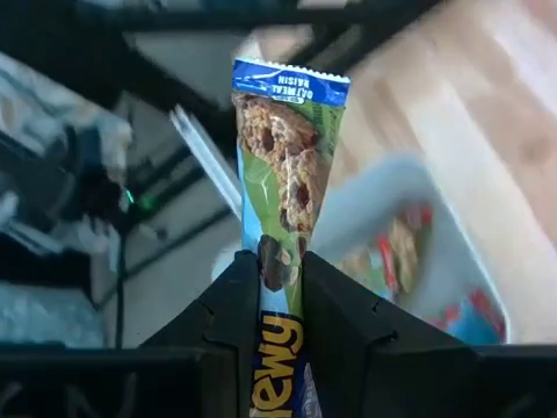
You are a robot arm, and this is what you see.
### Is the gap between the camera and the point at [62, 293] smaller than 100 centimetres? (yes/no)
no

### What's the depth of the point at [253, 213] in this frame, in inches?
3.9 inches

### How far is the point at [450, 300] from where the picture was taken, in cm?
27.9 centimetres

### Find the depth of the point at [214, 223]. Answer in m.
0.486 metres

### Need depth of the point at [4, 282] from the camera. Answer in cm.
189.9 centimetres

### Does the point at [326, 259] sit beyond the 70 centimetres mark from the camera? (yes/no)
no

